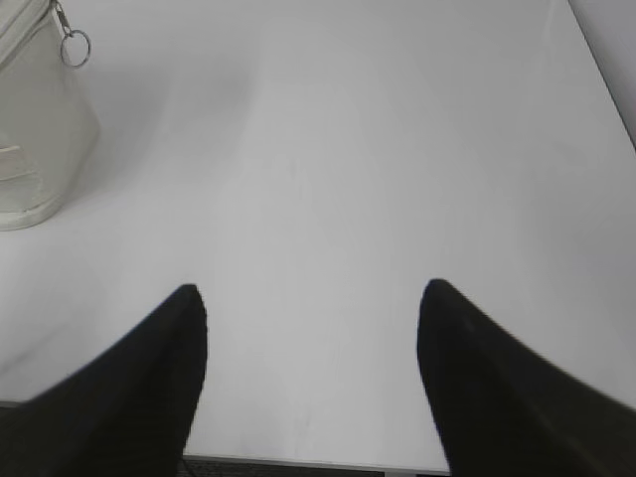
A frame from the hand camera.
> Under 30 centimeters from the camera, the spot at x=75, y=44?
no
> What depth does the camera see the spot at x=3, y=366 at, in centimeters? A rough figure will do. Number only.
33
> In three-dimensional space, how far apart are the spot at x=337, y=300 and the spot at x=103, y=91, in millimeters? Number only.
324
